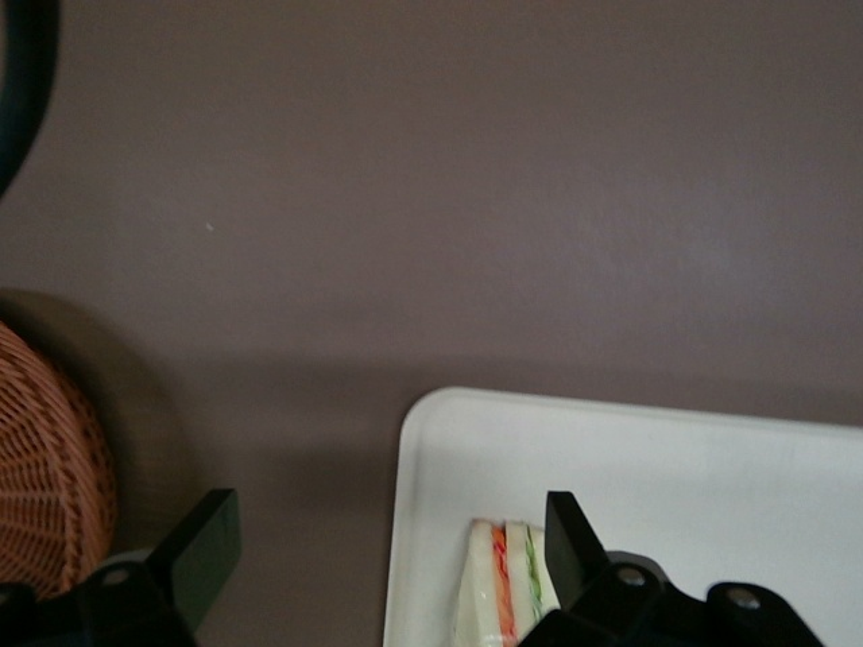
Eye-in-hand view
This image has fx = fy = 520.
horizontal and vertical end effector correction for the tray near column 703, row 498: 6.8 in to the right / 2.8 in down.
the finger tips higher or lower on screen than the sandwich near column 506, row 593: Higher.
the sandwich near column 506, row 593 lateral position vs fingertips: 2.1 in to the right.
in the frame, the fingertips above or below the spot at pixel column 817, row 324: Below.
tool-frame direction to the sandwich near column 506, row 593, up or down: Down.
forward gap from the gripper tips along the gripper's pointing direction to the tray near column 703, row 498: 5.3 in.
